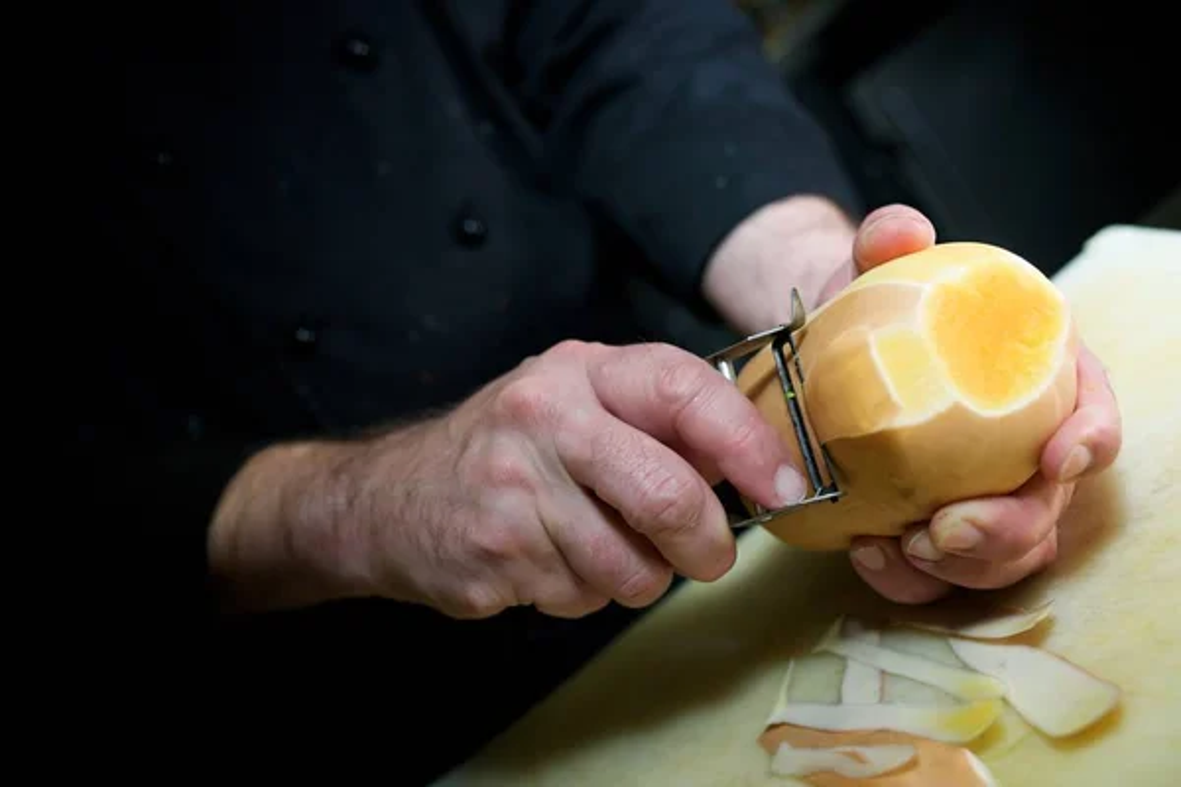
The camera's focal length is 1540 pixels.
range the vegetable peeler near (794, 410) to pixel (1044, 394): 8.2 centimetres.
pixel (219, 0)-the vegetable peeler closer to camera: The vegetable peeler.
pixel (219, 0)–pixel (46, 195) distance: 11.7 centimetres.
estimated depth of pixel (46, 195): 69.0 centimetres.
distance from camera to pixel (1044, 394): 49.8 centimetres.
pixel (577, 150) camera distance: 78.3 centimetres.
